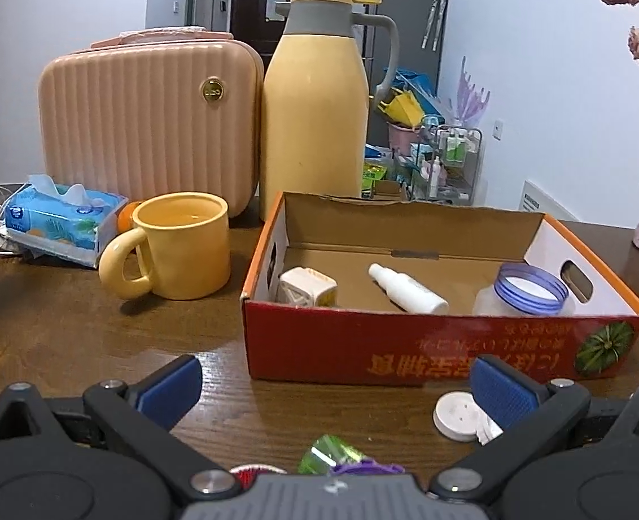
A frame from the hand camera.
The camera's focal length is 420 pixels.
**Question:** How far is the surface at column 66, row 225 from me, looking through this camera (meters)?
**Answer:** Approximately 0.404 m.

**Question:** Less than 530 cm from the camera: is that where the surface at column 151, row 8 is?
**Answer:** yes

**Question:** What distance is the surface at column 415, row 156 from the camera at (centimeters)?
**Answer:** Its depth is about 236.2 cm.

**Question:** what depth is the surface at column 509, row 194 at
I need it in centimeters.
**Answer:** Close to 167.1 cm.

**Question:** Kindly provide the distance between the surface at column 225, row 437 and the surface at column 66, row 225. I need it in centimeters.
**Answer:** roughly 30.4 cm

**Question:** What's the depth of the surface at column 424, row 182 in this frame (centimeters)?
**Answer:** Depth: 219.0 cm.

